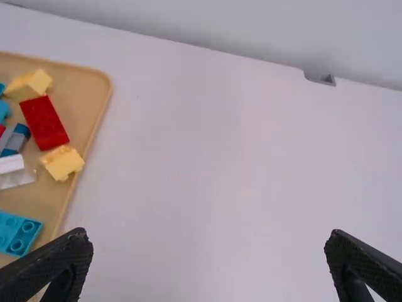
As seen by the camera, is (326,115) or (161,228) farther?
(326,115)

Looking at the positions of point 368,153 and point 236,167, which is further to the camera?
point 368,153

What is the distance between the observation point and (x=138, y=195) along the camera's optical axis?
0.28 metres

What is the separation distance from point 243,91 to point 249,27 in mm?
131

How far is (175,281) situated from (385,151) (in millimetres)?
394

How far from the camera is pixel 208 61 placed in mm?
438

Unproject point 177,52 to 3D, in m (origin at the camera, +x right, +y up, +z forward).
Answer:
(-0.053, 0.179, 0.434)

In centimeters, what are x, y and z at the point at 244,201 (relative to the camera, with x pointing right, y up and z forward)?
(4.7, -6.0, 30.5)

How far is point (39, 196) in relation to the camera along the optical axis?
10.04 inches

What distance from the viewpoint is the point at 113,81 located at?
36.7cm

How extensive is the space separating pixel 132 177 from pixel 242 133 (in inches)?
6.61

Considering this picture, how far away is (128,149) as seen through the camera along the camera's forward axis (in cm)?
31.0

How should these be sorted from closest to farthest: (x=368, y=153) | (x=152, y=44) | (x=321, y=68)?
1. (x=368, y=153)
2. (x=152, y=44)
3. (x=321, y=68)

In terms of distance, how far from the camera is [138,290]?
9.13 inches

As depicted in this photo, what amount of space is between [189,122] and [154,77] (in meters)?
0.10

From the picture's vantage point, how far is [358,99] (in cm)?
47.1

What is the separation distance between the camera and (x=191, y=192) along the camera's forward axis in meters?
0.30
